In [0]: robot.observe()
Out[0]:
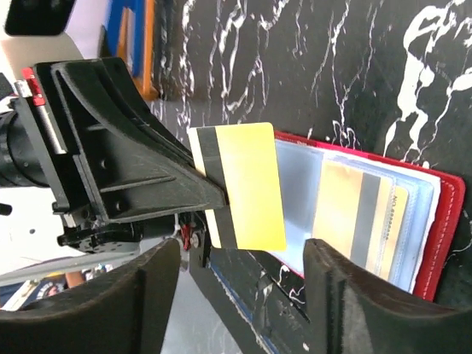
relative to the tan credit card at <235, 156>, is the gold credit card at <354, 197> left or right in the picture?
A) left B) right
B
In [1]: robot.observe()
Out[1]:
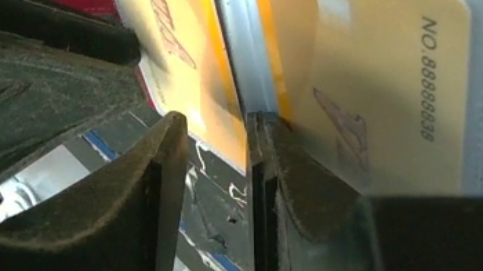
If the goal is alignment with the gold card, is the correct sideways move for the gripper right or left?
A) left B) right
B
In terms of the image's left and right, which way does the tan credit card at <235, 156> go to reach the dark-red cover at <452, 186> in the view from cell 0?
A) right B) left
A
